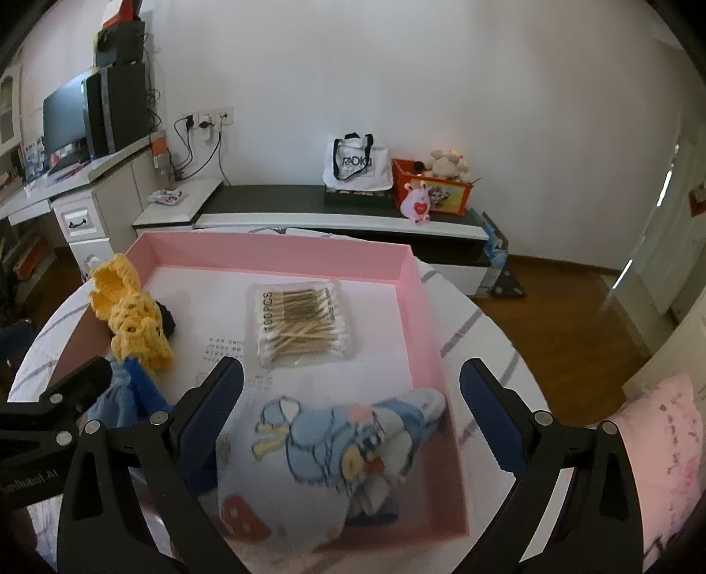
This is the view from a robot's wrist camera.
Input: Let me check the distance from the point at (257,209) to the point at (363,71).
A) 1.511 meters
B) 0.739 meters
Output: B) 0.739 meters
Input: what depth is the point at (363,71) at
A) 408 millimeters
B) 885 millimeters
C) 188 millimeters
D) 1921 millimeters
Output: B) 885 millimeters
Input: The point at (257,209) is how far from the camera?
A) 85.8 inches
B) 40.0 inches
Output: B) 40.0 inches
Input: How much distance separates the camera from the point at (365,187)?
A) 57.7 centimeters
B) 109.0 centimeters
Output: B) 109.0 centimeters
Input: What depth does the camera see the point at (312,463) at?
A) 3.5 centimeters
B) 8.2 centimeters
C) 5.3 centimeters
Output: B) 8.2 centimeters
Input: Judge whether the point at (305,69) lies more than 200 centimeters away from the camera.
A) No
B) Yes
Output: A) No
